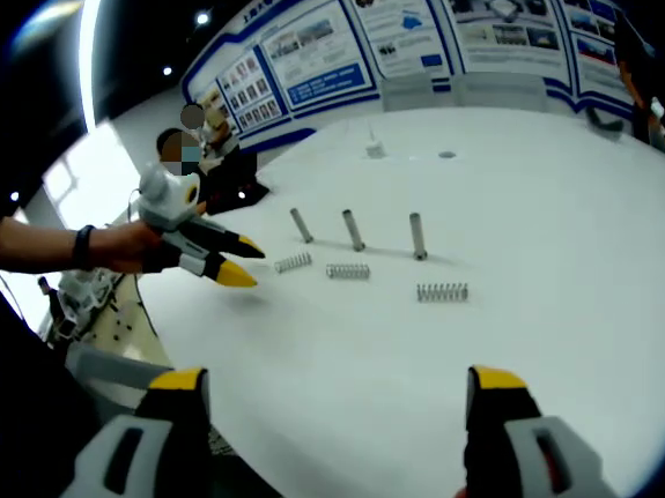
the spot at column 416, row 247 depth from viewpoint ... 25.9 cm
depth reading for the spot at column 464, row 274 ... 22.8 cm
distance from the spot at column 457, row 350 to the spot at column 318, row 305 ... 15.6 cm
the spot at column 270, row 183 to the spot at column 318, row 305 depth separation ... 41.6 cm
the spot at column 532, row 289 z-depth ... 17.8 cm
